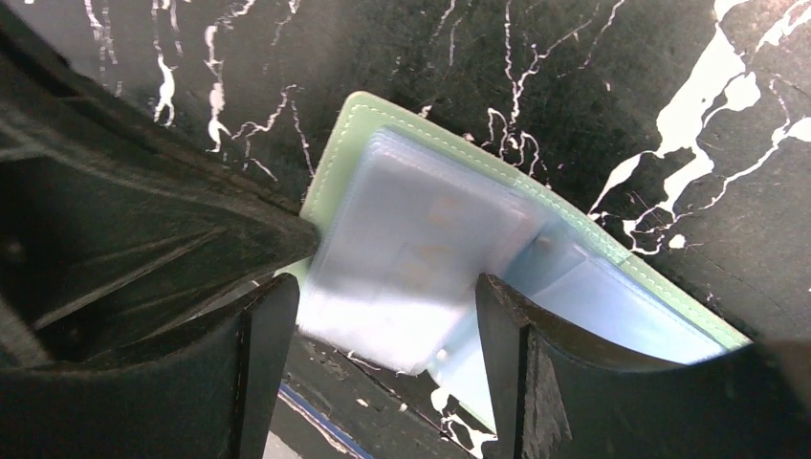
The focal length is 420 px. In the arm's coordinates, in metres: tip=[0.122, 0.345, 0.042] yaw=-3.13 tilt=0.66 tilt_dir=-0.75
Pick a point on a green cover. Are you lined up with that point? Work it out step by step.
Green cover: at (370, 114)
Spot straight below the gripper: (391, 276)
Gap right in the picture: about -0.002 m
Gap up in the picture: about 0.060 m
Picture right, in the arm's axes = (cos(yaw), sin(yaw)) = (cos(-3.13), sin(-3.13)) = (-1.000, -0.012)
Picture up, in the arm's axes = (-sin(yaw), cos(yaw)) = (0.012, -1.000)
Move = gap right * picture right + gap up * picture up = -0.002 * (-1.000, -0.012) + 0.060 * (0.012, -1.000) = (0.003, -0.060) m
Target = tip + move = (0.122, 0.345) + (0.003, -0.060) = (0.125, 0.285) m
Distance to move = sqrt(0.003^2 + (-0.060)^2) = 0.060 m
Lined up (within 0.02 m)? 0.060 >= 0.02, so no
